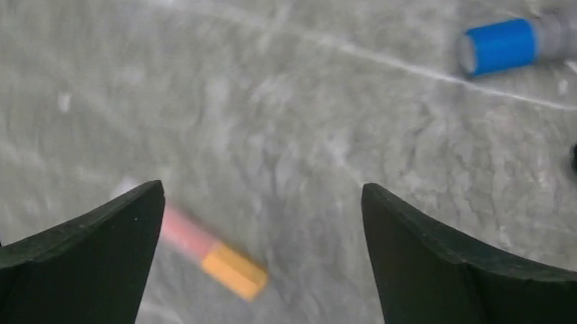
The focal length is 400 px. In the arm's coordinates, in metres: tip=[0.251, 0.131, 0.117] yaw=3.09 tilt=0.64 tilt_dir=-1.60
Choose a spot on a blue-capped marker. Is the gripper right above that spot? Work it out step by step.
Blue-capped marker: at (512, 44)
Where the gripper would land: (271, 132)
Gap right in the picture ≈ 0.133 m
Gap up in the picture ≈ 0.055 m
Picture right, in the arm's axes = (cos(yaw), sin(yaw)) = (cos(3.09), sin(3.09)) = (-0.999, 0.052)
Picture up, in the arm's axes = (-sin(yaw), cos(yaw)) = (-0.052, -0.999)
Move = gap right × picture right + gap up × picture up = 0.133 × (-0.999, 0.052) + 0.055 × (-0.052, -0.999) = (-0.136, -0.048) m
New position = tip + move = (0.251, 0.131) + (-0.136, -0.048) = (0.115, 0.083) m
Length of the move = √((-0.136)² + (-0.048)²) = 0.144 m
Lined up (within 0.02 m)? 0.144 ≥ 0.02, so no
